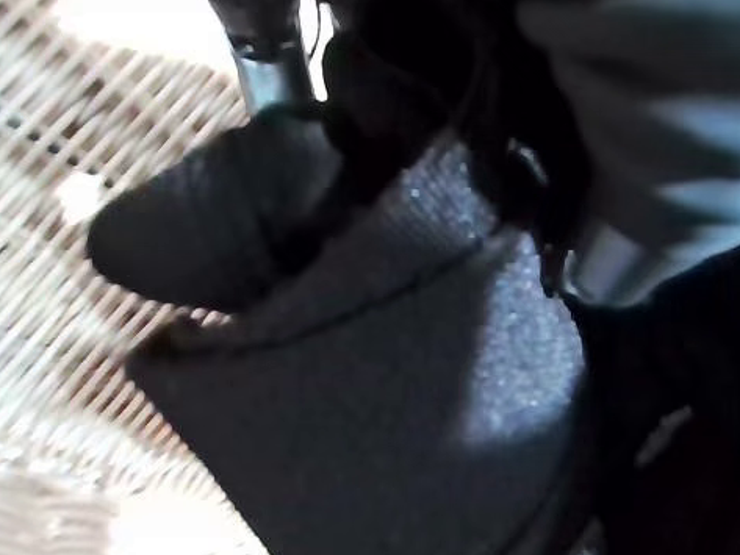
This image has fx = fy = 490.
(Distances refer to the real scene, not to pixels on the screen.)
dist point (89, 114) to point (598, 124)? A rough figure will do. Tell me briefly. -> Straight-line distance, point (89, 114) to point (598, 124): 7 inches.
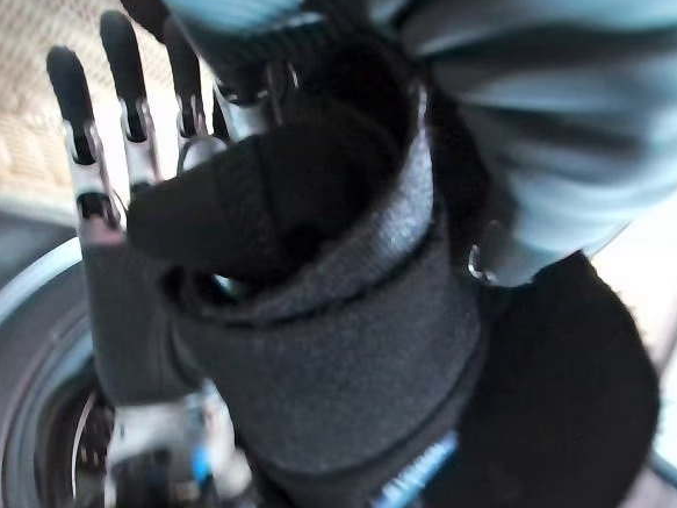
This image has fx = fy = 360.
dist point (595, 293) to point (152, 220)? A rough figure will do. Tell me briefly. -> Straight-line distance, point (595, 293) to point (152, 220): 4 inches.
